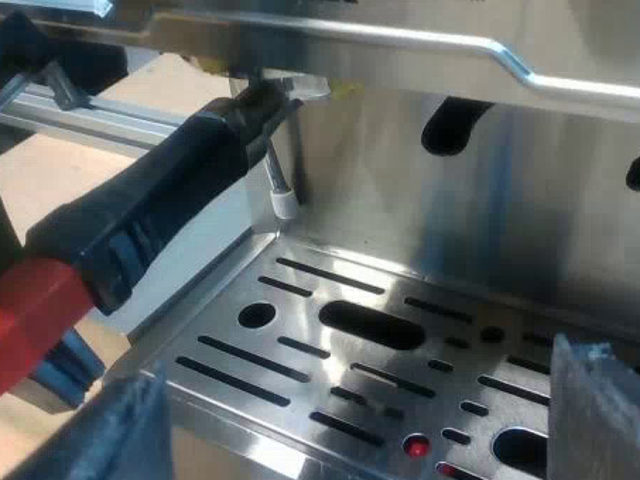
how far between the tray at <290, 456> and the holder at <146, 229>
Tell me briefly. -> About 126 millimeters apart.
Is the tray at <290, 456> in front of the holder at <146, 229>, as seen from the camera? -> No.
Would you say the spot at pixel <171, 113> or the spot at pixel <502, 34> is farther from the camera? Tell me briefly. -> The spot at pixel <171, 113> is more distant.
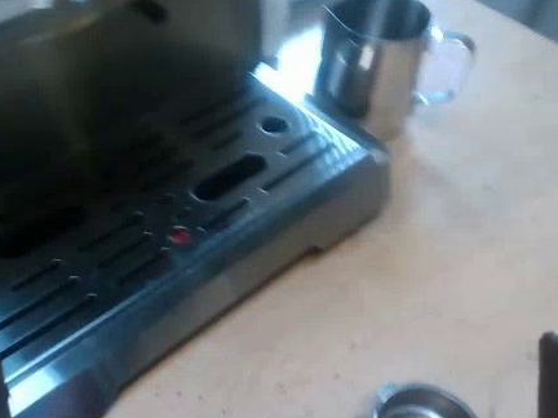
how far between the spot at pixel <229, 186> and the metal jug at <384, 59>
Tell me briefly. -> About 159 millimeters apart.
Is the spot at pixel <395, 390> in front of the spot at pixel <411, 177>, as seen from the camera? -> Yes.
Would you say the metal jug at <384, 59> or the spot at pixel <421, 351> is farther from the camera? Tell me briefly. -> The metal jug at <384, 59> is more distant.
